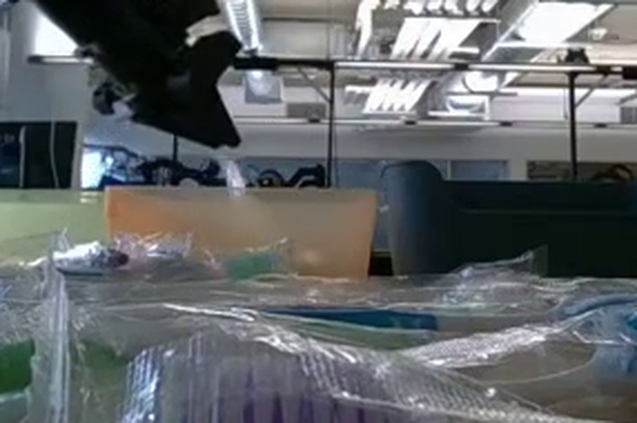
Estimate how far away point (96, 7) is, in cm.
53.6
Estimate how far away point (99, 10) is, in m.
0.54
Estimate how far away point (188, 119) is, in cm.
57.3
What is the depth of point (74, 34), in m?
0.55
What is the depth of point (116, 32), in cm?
54.6
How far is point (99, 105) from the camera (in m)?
0.64
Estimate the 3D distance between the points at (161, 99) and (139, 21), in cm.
8.3
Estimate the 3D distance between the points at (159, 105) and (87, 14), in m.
0.11
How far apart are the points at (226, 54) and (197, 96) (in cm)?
3.8
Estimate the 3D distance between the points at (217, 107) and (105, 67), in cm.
9.4
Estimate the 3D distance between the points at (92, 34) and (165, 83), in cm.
6.9
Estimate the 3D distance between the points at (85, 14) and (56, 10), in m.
0.02
